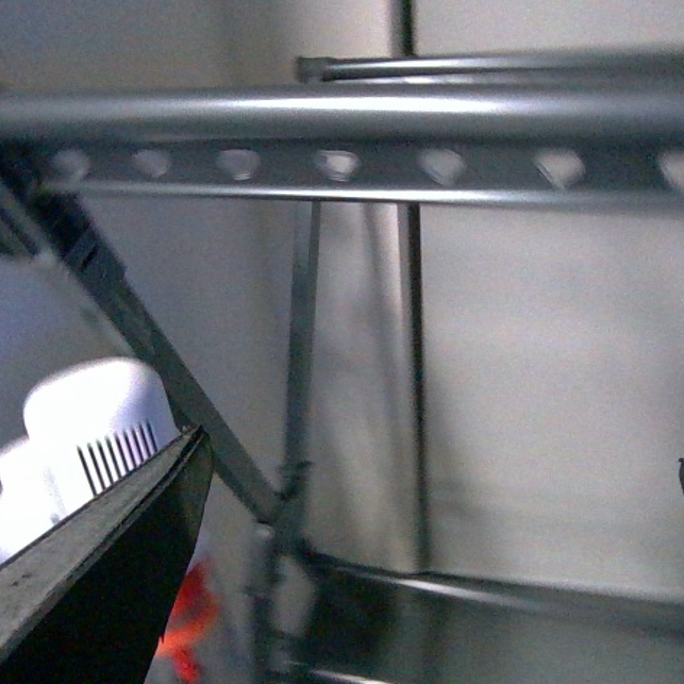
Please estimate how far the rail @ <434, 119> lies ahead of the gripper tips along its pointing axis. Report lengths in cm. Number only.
19.3
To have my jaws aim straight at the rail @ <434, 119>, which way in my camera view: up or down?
up
